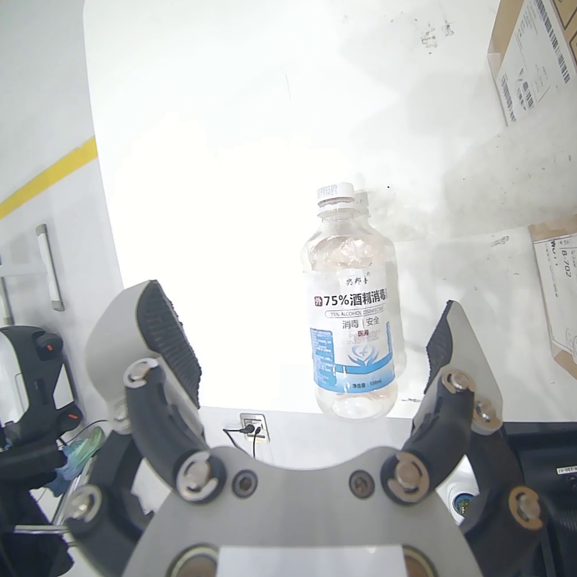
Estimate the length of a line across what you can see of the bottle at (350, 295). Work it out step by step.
Actual span ≈ 17.3 cm
Endpoints: (343, 182), (359, 418)
Span in the image = √((359 - 343)² + (418 - 182)²) = 237 px
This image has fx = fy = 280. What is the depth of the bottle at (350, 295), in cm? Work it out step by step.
Depth = focal length × actual span / span in the image = 280 × 17.3 / 237 = 20.4 cm
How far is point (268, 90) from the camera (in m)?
0.253
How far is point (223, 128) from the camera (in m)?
0.275
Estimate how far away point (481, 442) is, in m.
0.077
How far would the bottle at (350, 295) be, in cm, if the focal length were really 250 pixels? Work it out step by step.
Depth = focal length × actual span / span in the image = 250 × 17.3 / 237 = 18.2 cm
